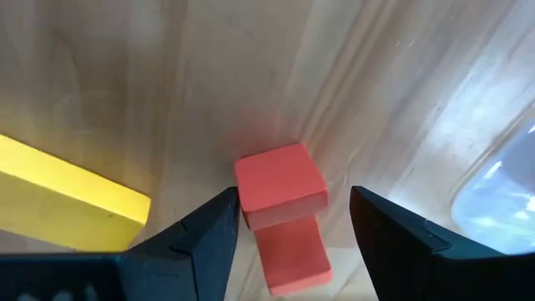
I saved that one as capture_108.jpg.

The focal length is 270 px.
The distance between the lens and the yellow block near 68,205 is nine centimetres.
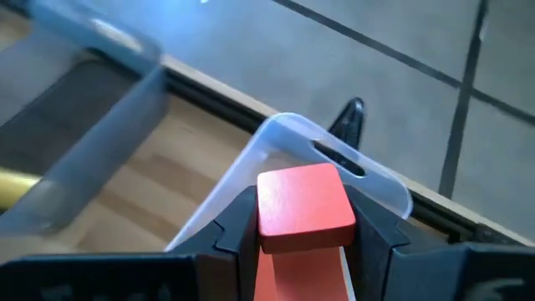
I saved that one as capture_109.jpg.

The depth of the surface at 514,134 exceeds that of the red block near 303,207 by one hundred twenty-eight centimetres.
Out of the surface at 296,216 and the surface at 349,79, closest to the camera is the surface at 296,216.
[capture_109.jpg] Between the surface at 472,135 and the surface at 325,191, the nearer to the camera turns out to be the surface at 325,191.
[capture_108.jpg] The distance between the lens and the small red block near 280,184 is ten centimetres.
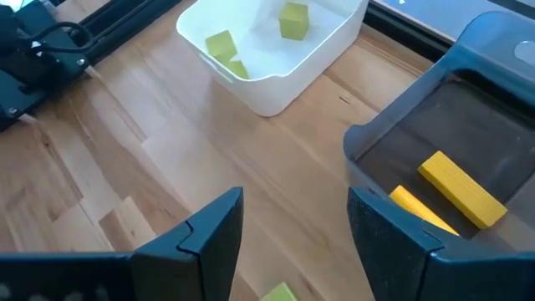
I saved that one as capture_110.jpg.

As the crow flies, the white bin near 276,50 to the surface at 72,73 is twenty-nine centimetres.
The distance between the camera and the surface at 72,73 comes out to thirty-eight centimetres.
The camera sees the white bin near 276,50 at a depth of thirty-seven centimetres.
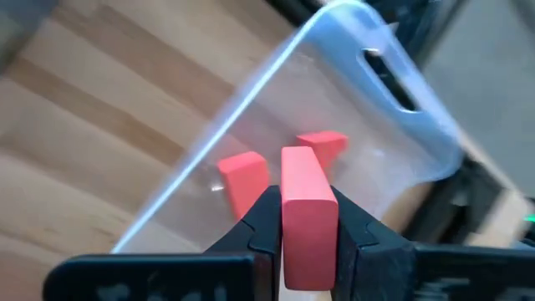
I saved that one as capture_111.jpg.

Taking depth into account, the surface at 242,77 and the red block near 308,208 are fifteen centimetres apart.
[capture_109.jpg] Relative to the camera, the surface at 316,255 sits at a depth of ten centimetres.
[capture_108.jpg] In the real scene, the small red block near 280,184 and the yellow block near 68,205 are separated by seven centimetres, point to point.
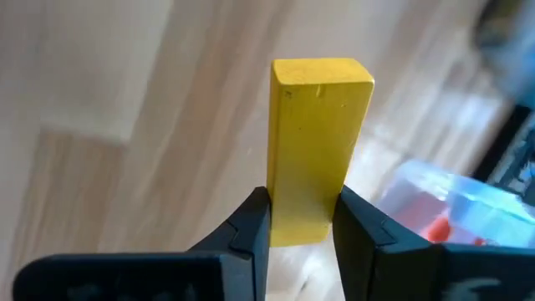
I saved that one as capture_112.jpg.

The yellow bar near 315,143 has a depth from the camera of eight centimetres.
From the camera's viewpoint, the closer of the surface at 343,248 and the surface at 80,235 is the surface at 343,248.
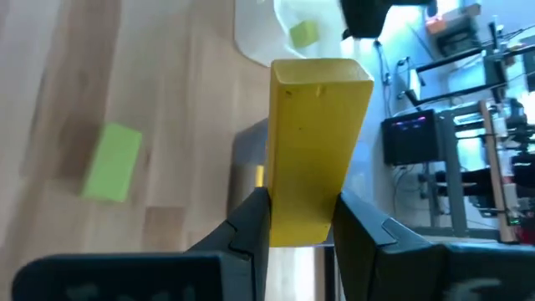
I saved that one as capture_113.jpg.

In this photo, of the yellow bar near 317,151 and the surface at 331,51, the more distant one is the surface at 331,51.
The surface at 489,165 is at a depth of two hundred sixty-nine centimetres.
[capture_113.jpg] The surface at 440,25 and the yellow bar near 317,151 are five hundred twenty-six centimetres apart.
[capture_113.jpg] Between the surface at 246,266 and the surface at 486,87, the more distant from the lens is the surface at 486,87.
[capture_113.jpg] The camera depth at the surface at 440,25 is four hundred nineteen centimetres.
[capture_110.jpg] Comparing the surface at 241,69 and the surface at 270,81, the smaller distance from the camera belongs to the surface at 270,81.
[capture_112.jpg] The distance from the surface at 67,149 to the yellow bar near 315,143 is eleven centimetres.
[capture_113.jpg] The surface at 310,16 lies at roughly forty-seven centimetres from the camera.
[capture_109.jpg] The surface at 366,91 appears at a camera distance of one hundred twenty-nine centimetres.
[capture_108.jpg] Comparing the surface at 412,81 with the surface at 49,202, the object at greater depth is the surface at 412,81.
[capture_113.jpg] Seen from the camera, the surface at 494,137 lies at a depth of two hundred fifty-seven centimetres.
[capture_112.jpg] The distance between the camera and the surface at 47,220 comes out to twelve centimetres.
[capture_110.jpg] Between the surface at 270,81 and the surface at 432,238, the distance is twenty-one centimetres.
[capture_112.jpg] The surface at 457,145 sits thirty-one centimetres from the camera.
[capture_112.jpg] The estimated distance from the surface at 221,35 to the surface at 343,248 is eleven centimetres.
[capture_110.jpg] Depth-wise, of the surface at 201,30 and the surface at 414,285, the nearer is the surface at 414,285.
